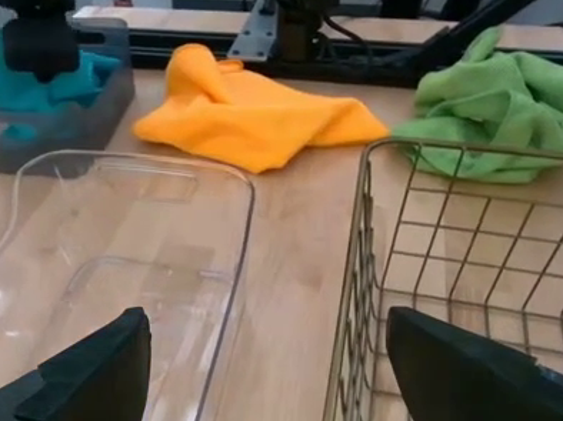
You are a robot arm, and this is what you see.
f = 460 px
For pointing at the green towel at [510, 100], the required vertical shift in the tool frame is up.
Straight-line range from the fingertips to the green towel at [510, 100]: 37.2 centimeters.
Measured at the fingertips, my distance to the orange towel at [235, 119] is 37.1 centimeters.
